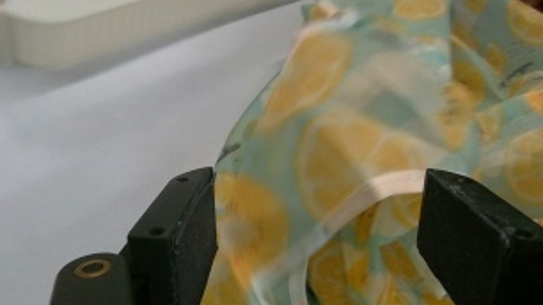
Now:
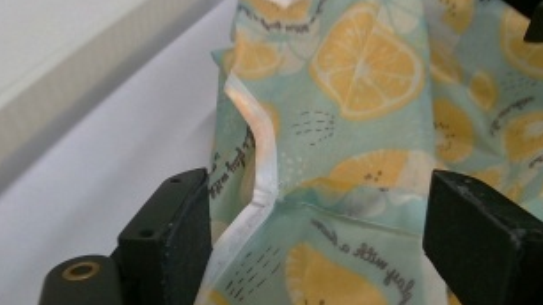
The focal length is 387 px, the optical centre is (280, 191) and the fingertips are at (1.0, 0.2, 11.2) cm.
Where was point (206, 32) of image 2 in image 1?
[287, 12]
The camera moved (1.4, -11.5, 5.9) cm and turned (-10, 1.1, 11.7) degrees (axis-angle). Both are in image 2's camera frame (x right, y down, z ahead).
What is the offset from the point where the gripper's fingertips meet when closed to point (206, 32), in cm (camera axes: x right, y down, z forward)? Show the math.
Same point in image 1: (287, 12)
Lens distortion: small
Without the rotation = (287, 12) rotated by (10, -1.1, -11.7) degrees = (232, -74)
Shift in y = -74 - 32 = -106 px
Pixels from centre = -74 - 191 = -265 px
Depth = (focal length * move down - pixels from centre * move ahead) / shift = (387 * (-11.5) - (-265) * 5.9) / (-106) = (-4450.5 - (-1563.5)) / (-106) = -2887 / (-106) = 27.2 cm
Right of the camera = (x - centre x) * depth / focal length = (206 - 280) * 27.2 / 387 = -5.2 cm
Down from the camera = (y - centre y) * depth / focal length = (32 - 191) * 27.2 / 387 = -11.2 cm
Offset = (right, down, depth) - fingertips = (-5.2, -11.2, 27.2) - (1.0, 0.2, 11.2) = (-6.2, -11.4, 16.0) cm
Between the fingers? no
